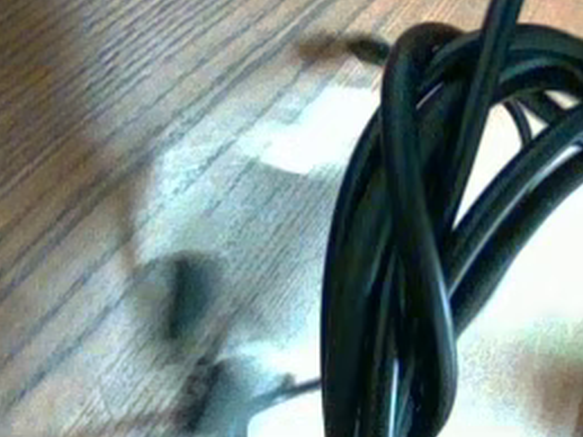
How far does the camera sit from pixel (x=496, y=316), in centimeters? 33.4 cm
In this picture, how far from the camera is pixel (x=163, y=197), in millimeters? 186 mm
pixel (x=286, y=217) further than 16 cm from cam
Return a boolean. True
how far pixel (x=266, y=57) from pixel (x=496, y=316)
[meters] 0.179 m
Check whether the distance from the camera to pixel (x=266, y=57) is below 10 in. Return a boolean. True
